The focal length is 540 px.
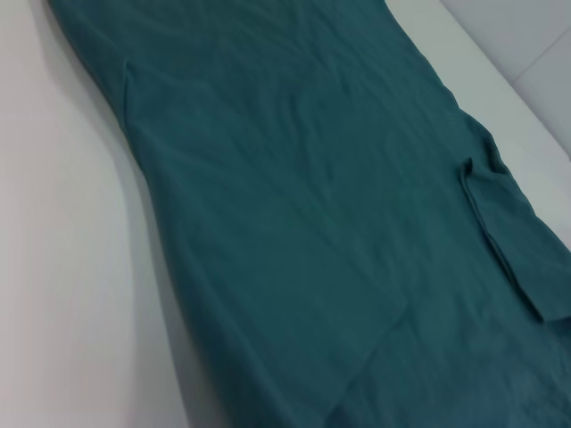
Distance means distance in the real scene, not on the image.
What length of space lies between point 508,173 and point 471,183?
0.308 feet

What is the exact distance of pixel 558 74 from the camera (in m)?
0.980

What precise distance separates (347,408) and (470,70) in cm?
77.7

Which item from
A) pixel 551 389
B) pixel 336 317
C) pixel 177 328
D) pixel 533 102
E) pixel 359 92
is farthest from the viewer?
pixel 533 102

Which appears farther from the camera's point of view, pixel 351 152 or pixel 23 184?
pixel 351 152

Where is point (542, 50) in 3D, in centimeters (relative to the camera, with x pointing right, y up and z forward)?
(48.0, 30.7, 100.4)

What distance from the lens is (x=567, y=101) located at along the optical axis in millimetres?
963

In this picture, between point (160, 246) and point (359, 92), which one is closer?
point (160, 246)

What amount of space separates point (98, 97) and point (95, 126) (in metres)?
0.025

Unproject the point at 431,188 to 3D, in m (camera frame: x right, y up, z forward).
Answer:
(0.132, 0.026, 0.475)

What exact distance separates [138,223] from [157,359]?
0.069 metres

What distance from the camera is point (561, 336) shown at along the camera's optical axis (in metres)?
0.440

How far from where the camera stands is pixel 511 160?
2.288ft

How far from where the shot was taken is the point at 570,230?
2.130ft

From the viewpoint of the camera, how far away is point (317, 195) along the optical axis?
0.356m

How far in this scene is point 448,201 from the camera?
480mm

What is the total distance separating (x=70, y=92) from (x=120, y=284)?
0.385 feet

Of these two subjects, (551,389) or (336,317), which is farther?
(551,389)

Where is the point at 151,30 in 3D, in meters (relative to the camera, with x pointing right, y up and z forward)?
(-0.085, 0.124, 0.364)

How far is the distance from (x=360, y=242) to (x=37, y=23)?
22.9 centimetres

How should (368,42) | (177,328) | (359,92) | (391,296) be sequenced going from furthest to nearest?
(368,42), (359,92), (391,296), (177,328)

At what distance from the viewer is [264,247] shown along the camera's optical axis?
291 millimetres

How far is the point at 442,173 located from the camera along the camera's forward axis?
51.4 centimetres
